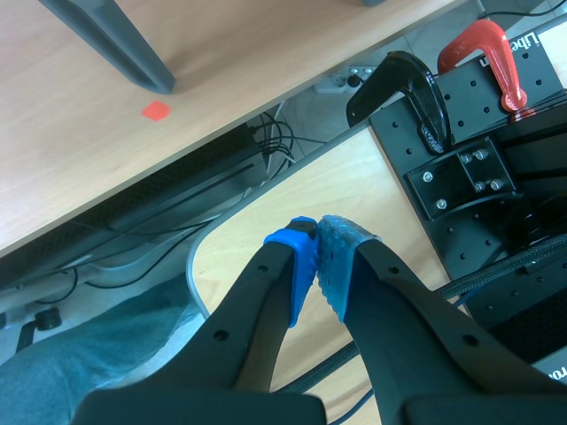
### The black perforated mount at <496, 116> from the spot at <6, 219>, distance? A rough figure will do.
52 cm

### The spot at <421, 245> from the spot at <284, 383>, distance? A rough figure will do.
20 cm

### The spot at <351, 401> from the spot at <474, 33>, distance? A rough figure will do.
40 cm

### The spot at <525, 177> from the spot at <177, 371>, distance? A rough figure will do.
32 cm

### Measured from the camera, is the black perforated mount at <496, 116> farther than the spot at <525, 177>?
yes

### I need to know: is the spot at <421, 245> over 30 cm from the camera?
yes

